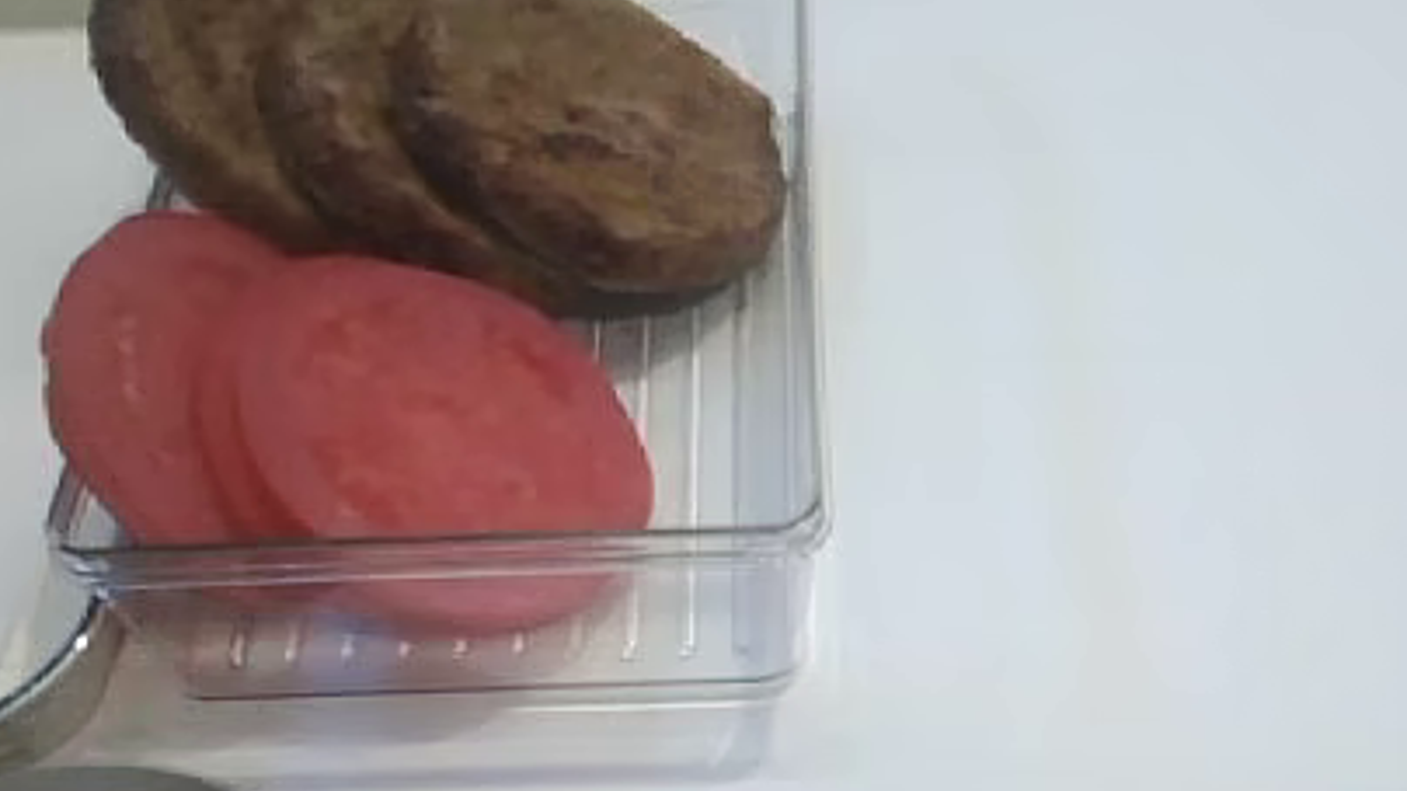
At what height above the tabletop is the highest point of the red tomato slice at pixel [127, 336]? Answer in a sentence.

Measured up from the tabletop, the highest point of the red tomato slice at pixel [127, 336] is at 6.6 cm.

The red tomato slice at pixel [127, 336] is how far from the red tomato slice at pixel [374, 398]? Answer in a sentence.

A straight line from the red tomato slice at pixel [374, 398] to the red tomato slice at pixel [127, 336] would be 4.4 cm long.

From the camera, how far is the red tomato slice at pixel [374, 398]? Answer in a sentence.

From the lens, the red tomato slice at pixel [374, 398] is about 31.6 cm away.

